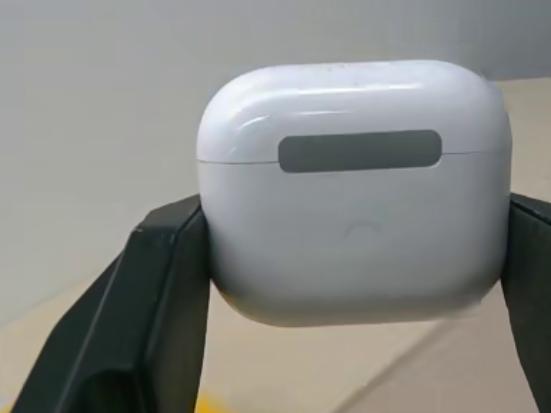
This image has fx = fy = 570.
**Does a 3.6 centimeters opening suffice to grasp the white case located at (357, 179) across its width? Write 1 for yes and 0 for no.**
0

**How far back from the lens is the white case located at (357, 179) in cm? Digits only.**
8.4

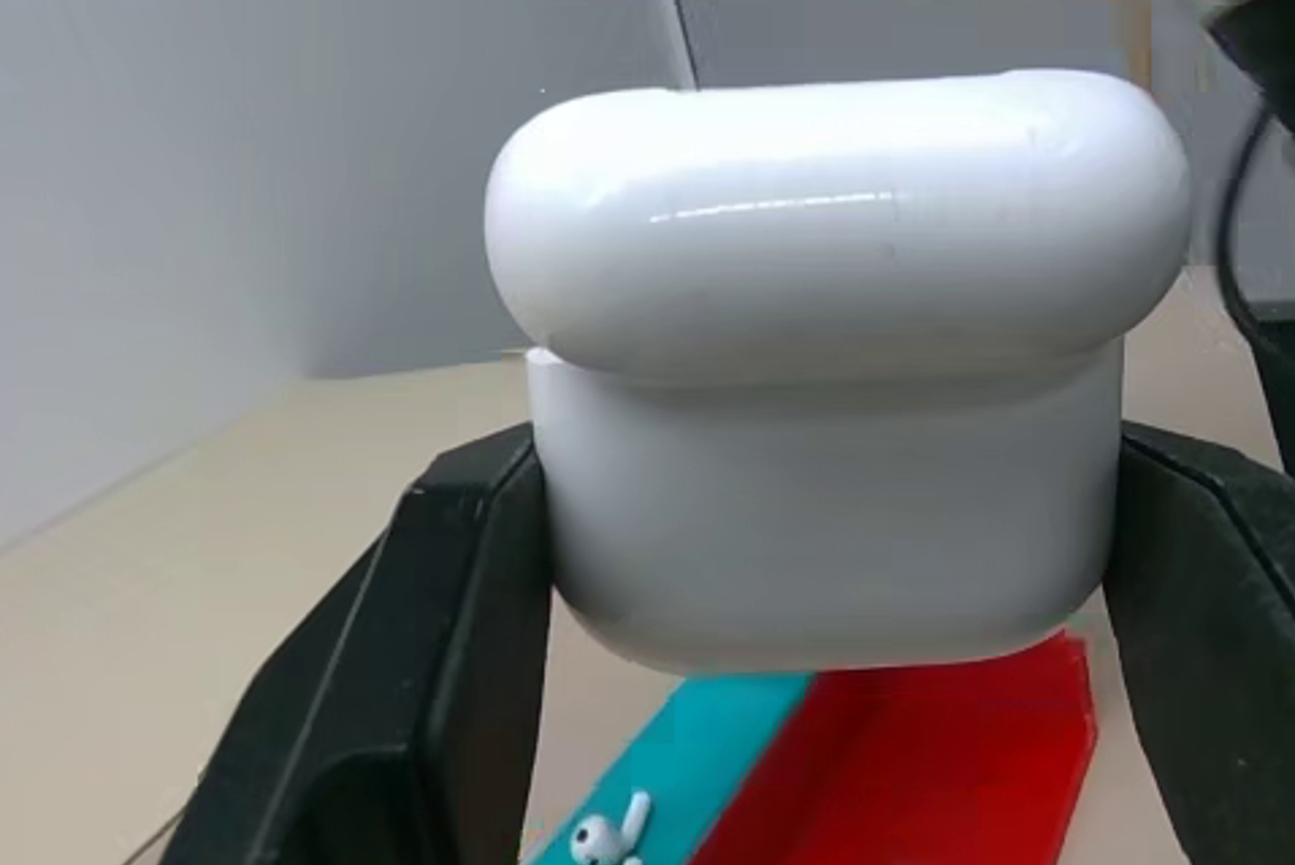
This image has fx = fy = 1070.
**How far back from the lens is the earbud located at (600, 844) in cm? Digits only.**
30.0

